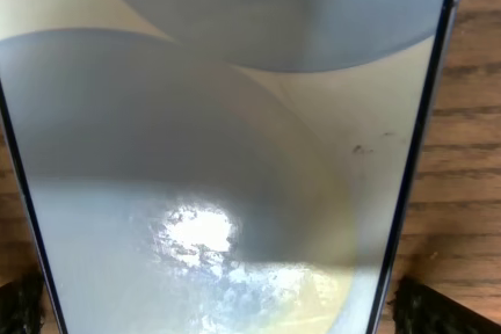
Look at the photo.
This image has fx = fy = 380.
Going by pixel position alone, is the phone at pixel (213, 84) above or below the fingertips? above
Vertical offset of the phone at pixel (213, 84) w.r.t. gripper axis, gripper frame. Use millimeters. 55 mm up
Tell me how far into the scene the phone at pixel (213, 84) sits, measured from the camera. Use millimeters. 70 mm
